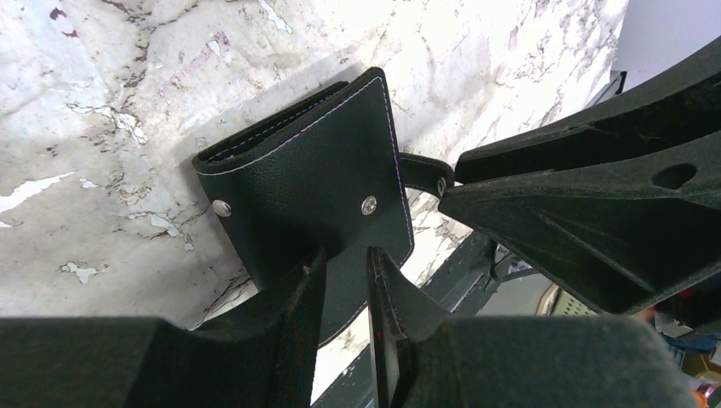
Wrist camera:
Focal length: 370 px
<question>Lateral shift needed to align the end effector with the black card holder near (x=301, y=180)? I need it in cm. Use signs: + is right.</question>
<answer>-1.4</answer>
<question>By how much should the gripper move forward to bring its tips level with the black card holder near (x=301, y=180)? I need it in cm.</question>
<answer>0.8</answer>
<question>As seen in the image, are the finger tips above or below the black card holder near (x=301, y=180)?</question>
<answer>below</answer>
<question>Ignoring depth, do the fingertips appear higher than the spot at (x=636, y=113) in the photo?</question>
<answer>no</answer>
